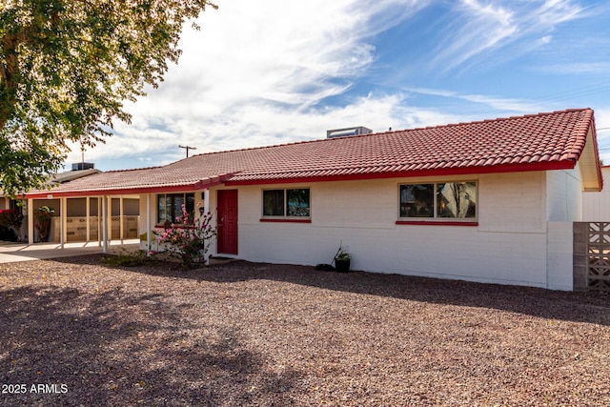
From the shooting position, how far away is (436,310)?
656 centimetres

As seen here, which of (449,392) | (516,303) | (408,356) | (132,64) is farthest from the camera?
(132,64)

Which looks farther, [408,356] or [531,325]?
[531,325]

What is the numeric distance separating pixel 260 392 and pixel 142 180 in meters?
13.4

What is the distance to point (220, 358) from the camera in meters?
4.39

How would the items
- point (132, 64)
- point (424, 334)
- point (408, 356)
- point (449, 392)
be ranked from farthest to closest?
point (132, 64)
point (424, 334)
point (408, 356)
point (449, 392)

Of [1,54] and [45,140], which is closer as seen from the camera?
[1,54]

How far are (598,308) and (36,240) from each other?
876 inches

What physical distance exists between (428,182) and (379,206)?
4.50 feet

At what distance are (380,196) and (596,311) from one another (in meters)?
5.09

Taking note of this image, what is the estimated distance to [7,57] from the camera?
9.25 metres

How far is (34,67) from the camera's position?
10008 millimetres

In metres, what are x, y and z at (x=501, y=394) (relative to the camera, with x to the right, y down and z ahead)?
(1.76, 1.70, 3.52)

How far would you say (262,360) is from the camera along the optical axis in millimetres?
4320

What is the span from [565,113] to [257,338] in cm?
1082

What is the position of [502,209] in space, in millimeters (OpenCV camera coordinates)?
(4299, 124, 8570)

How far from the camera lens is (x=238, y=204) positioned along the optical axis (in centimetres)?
1296

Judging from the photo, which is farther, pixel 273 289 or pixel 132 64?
pixel 132 64

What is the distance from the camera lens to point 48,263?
486 inches

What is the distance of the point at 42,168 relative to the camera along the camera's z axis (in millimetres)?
10375

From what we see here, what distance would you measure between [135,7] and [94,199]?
13819 millimetres

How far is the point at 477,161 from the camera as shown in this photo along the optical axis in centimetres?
845

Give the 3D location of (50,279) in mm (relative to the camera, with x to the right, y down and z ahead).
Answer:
(-6098, 1824, 9430)
